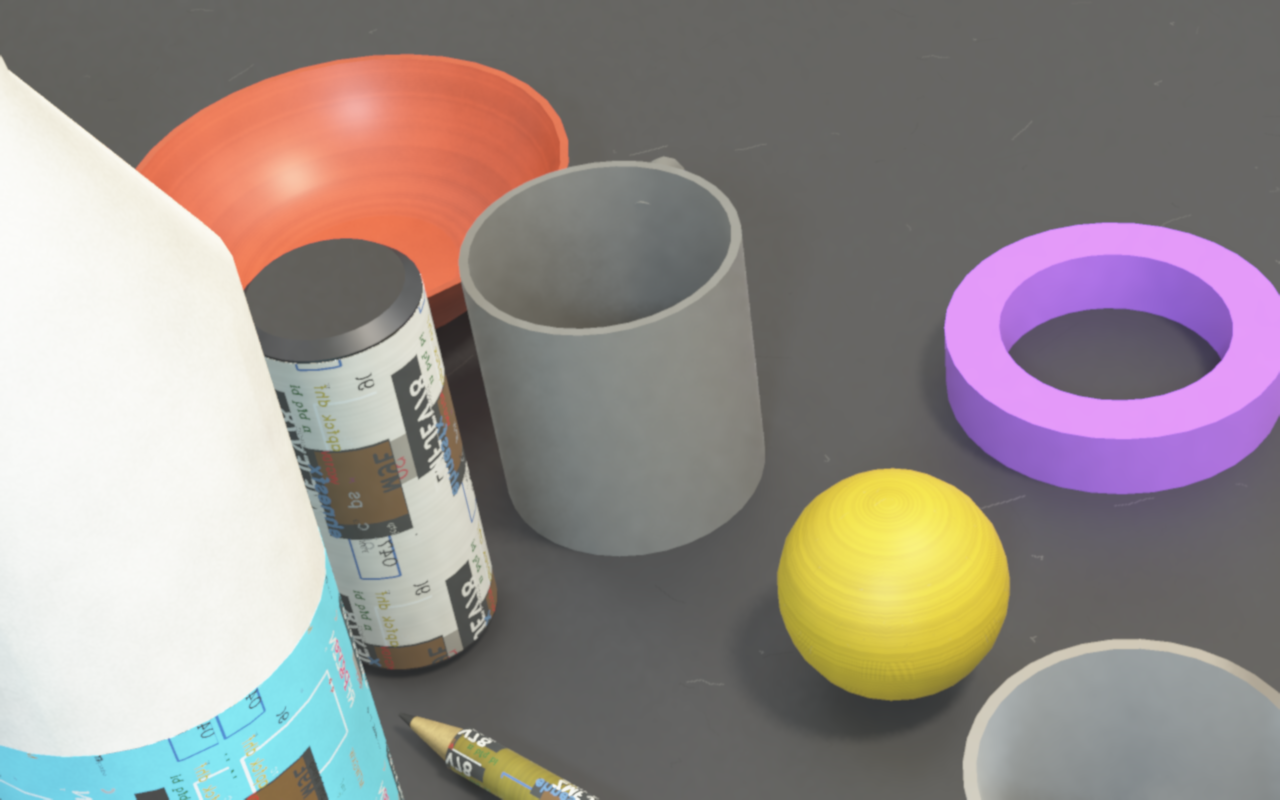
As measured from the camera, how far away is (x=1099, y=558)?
636 millimetres

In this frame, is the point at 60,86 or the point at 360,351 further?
the point at 60,86

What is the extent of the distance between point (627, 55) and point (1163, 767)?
473 millimetres

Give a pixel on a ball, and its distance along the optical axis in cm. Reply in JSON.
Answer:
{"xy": [893, 584], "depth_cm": 56.0}

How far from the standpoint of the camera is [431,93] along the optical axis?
818mm

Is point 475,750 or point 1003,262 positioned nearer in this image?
point 475,750

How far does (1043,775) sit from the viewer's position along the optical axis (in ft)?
1.649

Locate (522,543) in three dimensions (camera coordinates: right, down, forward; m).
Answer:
(-0.039, 0.047, 0.672)

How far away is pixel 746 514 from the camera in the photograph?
669 millimetres

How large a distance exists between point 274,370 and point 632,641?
5.90 inches

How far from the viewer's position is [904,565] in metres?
0.561

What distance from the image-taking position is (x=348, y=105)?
0.825 meters

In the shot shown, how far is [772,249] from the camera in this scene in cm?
77.4

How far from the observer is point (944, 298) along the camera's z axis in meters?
0.740

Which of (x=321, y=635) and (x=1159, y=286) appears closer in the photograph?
(x=321, y=635)

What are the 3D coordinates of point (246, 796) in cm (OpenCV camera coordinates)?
(-8.5, 8.5, 44.1)

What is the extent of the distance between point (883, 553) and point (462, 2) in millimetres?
464

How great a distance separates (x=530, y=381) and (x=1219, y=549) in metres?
0.219
